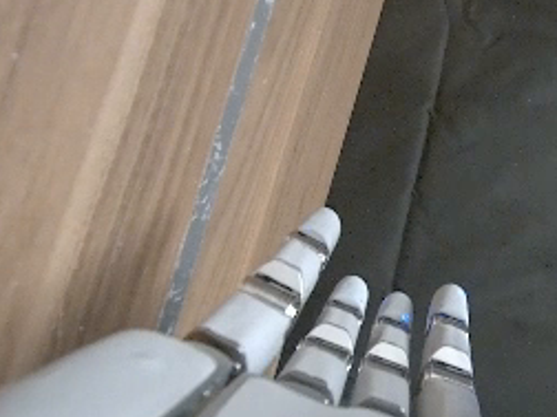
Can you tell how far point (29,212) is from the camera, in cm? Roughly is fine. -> 16 cm
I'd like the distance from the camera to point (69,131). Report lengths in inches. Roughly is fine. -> 7 in
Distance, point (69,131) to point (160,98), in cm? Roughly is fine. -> 5 cm
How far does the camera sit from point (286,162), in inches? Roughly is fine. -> 14 in
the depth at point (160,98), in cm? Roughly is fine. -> 21 cm
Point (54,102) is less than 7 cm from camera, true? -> no
